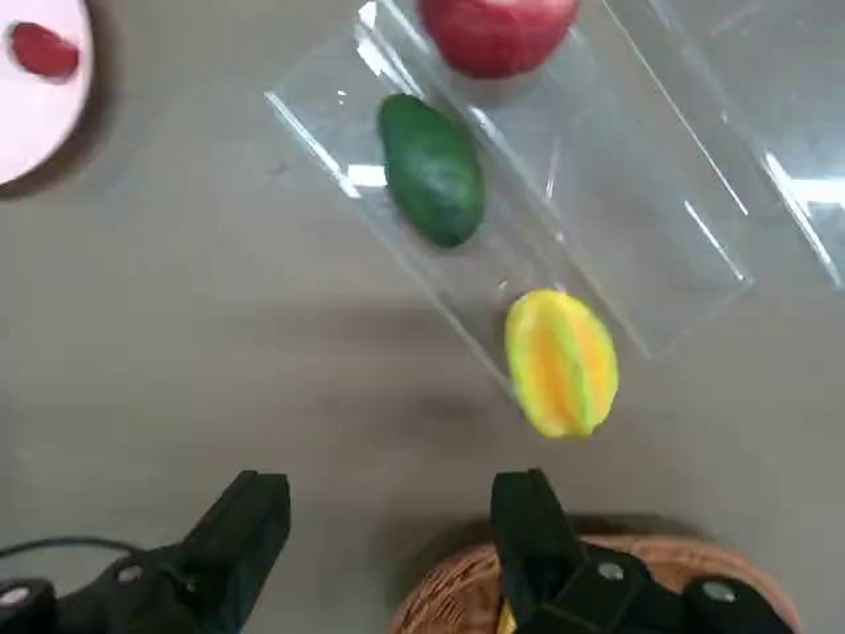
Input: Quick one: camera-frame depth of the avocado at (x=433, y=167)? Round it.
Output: roughly 29 centimetres
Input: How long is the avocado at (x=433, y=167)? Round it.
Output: roughly 9 centimetres
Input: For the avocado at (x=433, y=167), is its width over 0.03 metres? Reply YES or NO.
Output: YES
